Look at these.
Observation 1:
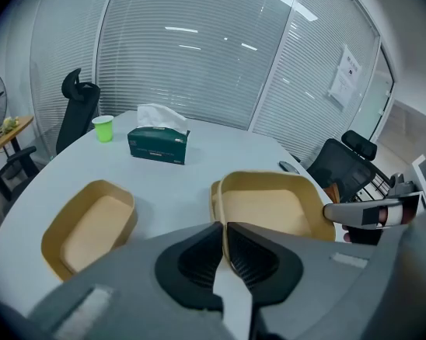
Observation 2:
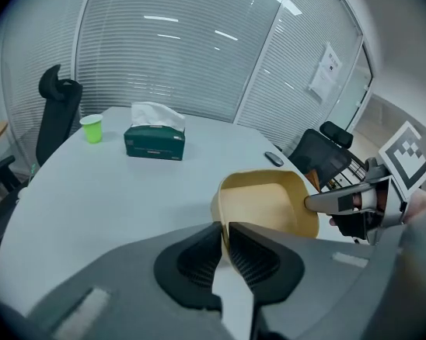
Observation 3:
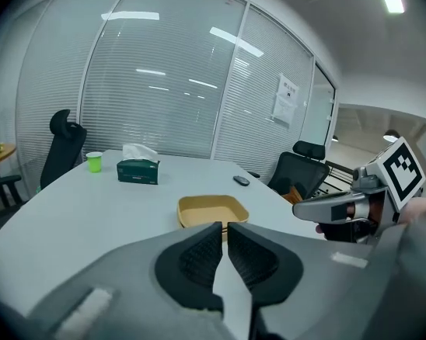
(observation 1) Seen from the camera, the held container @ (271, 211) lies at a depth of 15 centimeters.
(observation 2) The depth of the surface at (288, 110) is 79 centimeters.
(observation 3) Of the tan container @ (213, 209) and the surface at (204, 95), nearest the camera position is the tan container @ (213, 209).
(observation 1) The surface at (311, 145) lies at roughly 84 centimeters from the camera.
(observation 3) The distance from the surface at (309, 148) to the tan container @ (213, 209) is 119 centimeters.
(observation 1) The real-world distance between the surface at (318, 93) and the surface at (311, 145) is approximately 46 centimeters.
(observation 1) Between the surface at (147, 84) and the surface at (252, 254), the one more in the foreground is the surface at (252, 254).
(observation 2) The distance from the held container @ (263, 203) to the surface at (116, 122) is 60 centimeters.
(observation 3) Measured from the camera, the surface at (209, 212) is 31 centimeters away.
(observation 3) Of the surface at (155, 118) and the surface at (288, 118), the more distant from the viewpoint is the surface at (288, 118).
